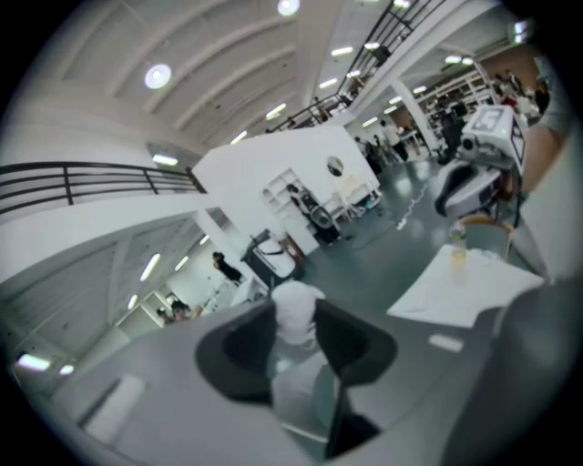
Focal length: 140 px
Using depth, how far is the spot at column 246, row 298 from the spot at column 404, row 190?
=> Roughly 397 cm.
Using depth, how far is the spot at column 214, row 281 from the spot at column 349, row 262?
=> Roughly 700 cm.
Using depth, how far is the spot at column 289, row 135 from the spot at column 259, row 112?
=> Roughly 471 cm.
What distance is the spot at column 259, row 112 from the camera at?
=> Roughly 544 cm.
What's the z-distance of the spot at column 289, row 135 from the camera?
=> Roughly 295 cm.
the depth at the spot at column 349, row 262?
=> Roughly 206 cm.
